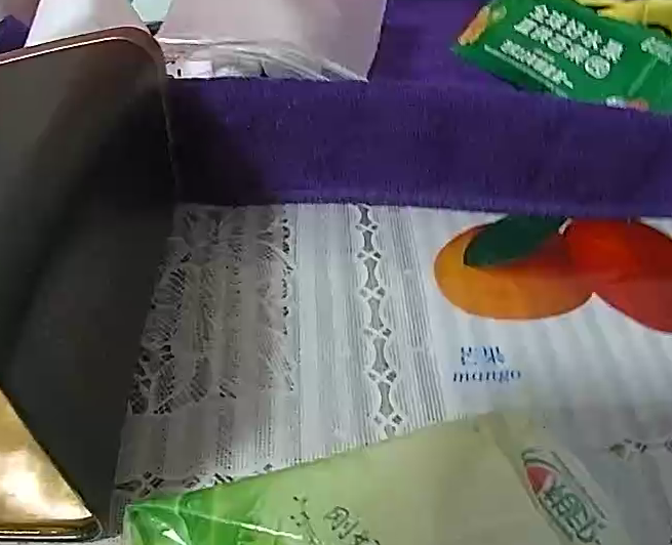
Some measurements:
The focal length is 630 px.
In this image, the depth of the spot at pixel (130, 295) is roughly 14.4 centimetres.
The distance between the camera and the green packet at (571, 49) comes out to 22.7 centimetres.
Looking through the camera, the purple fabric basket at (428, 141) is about 18.2 centimetres away.
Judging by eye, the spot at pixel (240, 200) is 19.8 centimetres from the camera.
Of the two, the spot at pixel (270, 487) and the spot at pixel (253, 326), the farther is the spot at pixel (253, 326).
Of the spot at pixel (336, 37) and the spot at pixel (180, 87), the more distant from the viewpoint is the spot at pixel (336, 37).
